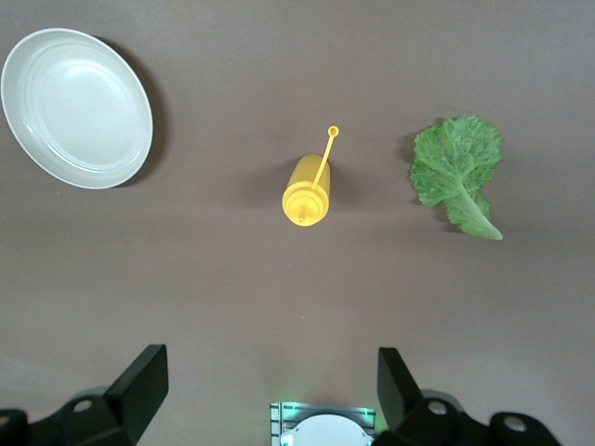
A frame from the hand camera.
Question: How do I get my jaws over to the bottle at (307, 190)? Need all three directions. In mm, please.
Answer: 20 right, then 71 up, then 194 forward

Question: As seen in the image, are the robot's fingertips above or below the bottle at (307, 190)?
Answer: below

